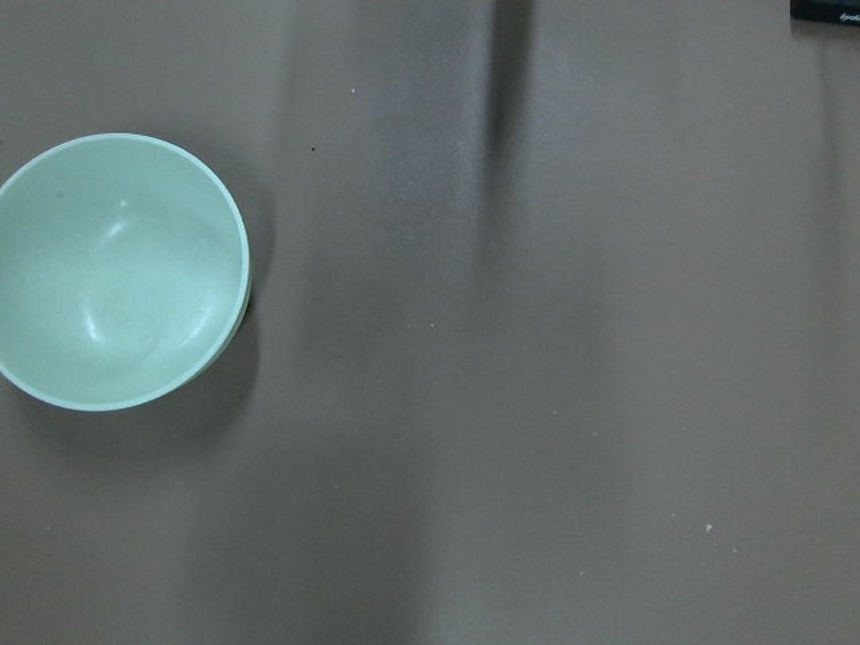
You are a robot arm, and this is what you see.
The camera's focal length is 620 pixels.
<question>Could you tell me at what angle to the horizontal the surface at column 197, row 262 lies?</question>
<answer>Approximately 8°.</answer>
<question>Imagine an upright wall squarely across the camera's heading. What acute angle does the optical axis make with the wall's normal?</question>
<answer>Approximately 81°.</answer>
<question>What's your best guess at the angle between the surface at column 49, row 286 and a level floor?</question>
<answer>Approximately 45°.</answer>
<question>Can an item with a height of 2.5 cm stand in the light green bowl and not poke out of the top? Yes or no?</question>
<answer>Yes.</answer>
